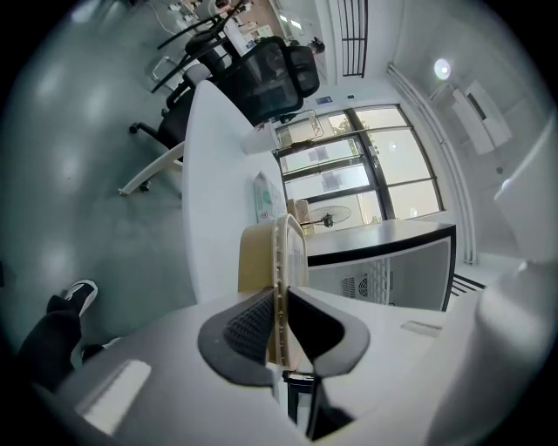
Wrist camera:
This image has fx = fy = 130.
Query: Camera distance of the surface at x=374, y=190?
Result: The surface at x=374, y=190 lies at roughly 2.66m from the camera.
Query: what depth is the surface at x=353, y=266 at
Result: The camera sees the surface at x=353, y=266 at a depth of 0.42m.
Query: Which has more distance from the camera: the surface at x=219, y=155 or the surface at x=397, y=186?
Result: Of the pair the surface at x=397, y=186 and the surface at x=219, y=155, the one farther out is the surface at x=397, y=186.
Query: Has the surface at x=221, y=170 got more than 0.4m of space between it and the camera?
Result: No.
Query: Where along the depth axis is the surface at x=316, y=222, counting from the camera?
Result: The camera depth at the surface at x=316, y=222 is 2.26m.
